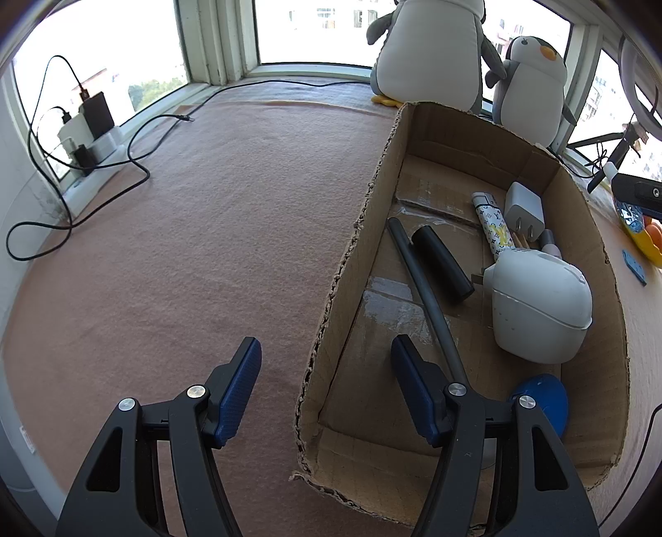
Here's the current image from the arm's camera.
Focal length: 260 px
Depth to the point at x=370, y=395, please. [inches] ~4.5 inches
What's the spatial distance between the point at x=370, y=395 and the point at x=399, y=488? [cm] ~5.3 centimeters
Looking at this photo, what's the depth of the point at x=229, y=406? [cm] ~7.4 centimeters
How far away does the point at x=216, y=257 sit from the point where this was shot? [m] ~0.163 meters
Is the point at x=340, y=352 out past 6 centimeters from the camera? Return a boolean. true
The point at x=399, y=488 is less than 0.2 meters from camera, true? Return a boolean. true
